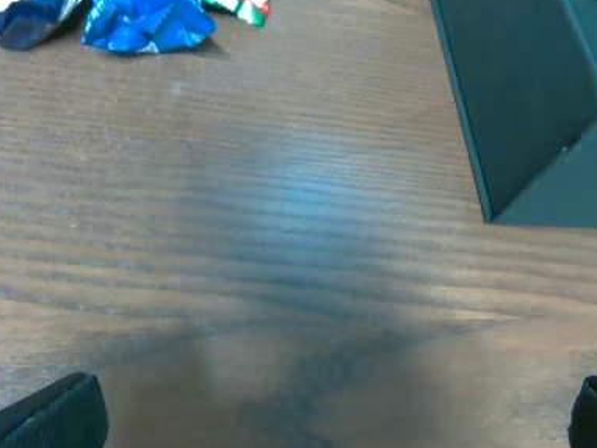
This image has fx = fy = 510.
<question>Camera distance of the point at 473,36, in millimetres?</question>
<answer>249</answer>
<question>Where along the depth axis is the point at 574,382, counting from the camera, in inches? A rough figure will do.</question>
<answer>8</answer>
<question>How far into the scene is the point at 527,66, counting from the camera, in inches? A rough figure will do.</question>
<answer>8</answer>
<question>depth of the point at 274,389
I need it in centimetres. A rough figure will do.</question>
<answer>18</answer>
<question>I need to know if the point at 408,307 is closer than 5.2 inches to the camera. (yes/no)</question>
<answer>no</answer>
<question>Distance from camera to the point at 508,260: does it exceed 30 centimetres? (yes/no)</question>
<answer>no</answer>
